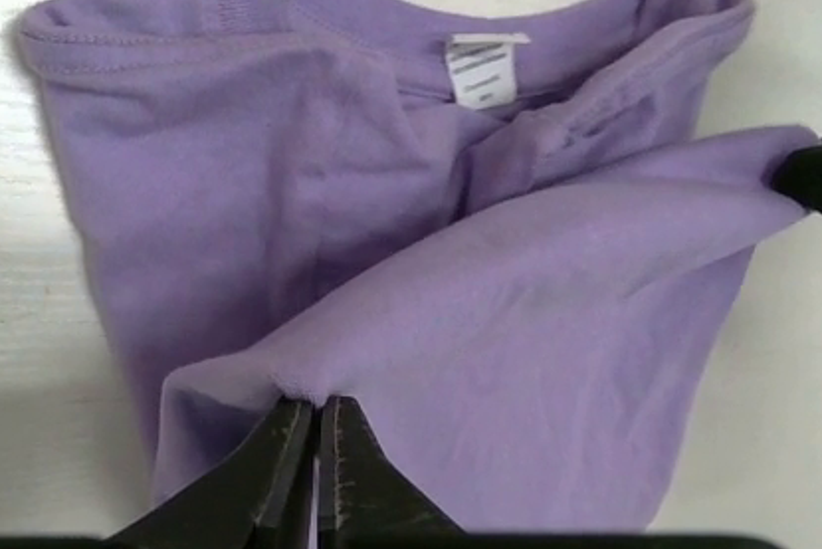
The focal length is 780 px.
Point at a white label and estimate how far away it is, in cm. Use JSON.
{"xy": [486, 64], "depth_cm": 25.3}
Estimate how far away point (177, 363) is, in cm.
21.4
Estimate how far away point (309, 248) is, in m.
0.22
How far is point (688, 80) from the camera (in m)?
0.27
